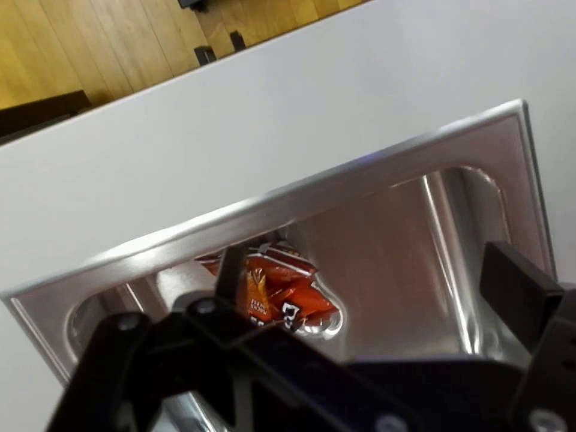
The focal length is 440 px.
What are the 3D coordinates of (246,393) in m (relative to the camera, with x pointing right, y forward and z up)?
(-0.009, 0.097, -0.039)

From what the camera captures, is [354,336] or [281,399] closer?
[281,399]

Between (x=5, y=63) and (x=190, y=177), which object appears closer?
(x=190, y=177)

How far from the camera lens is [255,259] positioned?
1.600 ft

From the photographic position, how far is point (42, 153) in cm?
32.6

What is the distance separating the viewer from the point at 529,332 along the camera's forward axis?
132 millimetres

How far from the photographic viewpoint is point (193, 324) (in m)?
0.109

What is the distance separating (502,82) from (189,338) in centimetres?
31.1

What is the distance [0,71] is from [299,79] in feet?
3.874

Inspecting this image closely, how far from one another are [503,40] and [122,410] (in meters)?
0.339

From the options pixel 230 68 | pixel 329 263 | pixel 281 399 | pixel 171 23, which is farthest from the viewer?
pixel 171 23

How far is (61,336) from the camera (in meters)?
0.383

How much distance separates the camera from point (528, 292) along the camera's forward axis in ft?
0.429

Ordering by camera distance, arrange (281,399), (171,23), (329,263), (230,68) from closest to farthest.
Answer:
(281,399), (230,68), (329,263), (171,23)

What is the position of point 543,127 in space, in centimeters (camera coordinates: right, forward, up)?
(20.2, 35.0, 7.0)

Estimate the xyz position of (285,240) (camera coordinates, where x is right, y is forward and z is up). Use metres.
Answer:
(-0.003, 0.497, -0.027)

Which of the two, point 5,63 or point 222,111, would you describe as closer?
point 222,111

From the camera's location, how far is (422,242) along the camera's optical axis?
50.1 cm

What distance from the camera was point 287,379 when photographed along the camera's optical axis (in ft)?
0.270

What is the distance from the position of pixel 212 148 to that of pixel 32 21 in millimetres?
1101

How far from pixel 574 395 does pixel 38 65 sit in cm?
136.5

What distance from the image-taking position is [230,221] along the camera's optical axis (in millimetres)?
353

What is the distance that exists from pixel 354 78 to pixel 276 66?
5.7cm
